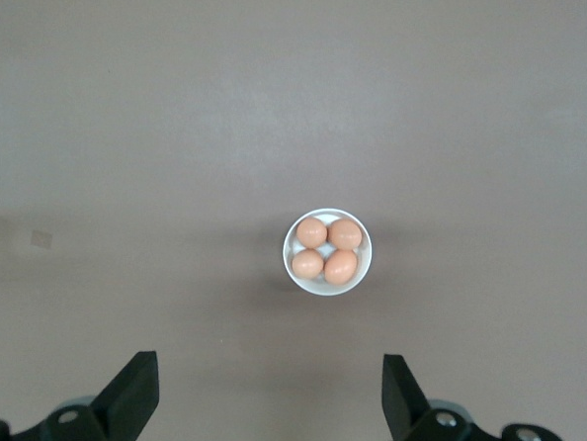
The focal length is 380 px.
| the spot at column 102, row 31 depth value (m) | 0.523 |
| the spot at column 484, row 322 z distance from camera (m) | 0.577 |
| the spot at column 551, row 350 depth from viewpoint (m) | 0.583 |
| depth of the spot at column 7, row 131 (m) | 0.541 |
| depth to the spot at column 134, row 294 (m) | 0.573 |
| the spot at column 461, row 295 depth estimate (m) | 0.572 |
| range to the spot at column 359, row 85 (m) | 0.531 |
